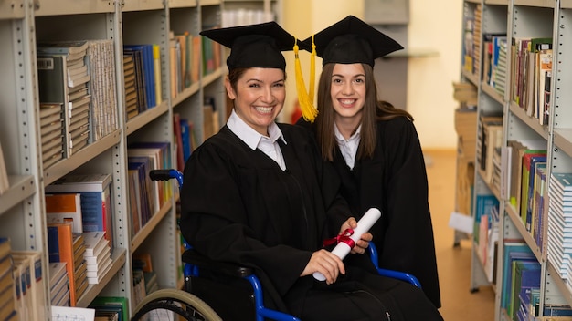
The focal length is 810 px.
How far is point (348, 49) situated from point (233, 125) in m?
0.60

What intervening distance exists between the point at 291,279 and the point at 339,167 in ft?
2.69

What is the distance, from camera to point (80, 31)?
2.92 m

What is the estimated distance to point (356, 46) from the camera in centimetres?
309

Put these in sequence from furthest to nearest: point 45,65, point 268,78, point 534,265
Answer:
point 534,265, point 268,78, point 45,65

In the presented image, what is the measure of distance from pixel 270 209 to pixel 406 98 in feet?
19.9

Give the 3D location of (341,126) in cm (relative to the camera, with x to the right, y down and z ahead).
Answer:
(22, -14, 324)

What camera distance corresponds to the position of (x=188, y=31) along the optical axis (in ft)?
16.3

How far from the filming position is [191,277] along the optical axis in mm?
2682

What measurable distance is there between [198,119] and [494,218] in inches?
72.7

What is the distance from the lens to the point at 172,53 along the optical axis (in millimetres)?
4164

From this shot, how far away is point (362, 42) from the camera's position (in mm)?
3107

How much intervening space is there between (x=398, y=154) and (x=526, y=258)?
849mm

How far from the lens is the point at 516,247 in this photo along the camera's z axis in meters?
3.67

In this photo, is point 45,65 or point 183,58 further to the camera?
point 183,58

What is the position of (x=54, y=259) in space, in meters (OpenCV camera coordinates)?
(-0.69, 0.30, 2.41)

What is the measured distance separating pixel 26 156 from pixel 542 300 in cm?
185

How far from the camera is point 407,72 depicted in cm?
858

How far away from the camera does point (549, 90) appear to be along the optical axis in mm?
2908

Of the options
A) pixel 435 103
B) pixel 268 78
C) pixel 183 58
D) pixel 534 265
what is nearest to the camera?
pixel 268 78

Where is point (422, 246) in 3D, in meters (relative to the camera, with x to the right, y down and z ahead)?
(0.55, 0.35, 3.22)

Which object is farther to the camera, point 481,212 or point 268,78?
point 481,212
